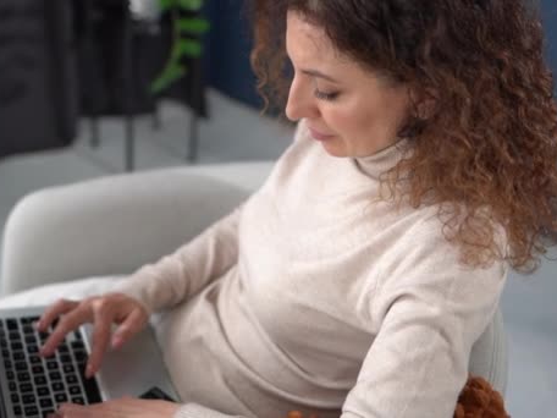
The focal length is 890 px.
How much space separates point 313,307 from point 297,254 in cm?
7

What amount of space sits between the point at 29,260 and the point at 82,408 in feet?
1.46

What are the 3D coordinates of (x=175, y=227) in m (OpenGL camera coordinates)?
(-0.17, -0.03, -1.48)

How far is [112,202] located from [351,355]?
1.80 ft

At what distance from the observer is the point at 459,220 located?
2.98ft

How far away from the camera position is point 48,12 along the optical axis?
2572 millimetres

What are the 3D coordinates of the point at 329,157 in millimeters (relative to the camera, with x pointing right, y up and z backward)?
(65, 66, -1132)

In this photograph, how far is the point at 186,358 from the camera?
120 cm

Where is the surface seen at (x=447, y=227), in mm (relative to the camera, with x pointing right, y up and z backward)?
(172, -19, -901)

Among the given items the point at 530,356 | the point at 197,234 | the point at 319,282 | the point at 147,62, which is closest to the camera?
the point at 319,282

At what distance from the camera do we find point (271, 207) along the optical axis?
3.90ft

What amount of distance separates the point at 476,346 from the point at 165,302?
0.45 m

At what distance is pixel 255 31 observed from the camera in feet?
3.90

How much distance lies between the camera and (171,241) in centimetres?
149

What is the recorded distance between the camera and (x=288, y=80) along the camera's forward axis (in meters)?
1.24

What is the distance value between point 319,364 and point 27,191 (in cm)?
178

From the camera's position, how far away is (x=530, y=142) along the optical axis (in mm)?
915

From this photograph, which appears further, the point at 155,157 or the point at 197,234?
the point at 155,157

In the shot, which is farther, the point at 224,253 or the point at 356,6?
the point at 224,253

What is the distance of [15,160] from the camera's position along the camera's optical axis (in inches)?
112

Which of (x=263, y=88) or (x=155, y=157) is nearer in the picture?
(x=263, y=88)

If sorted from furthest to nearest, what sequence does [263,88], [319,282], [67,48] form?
[67,48], [263,88], [319,282]

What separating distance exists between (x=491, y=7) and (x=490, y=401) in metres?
0.41
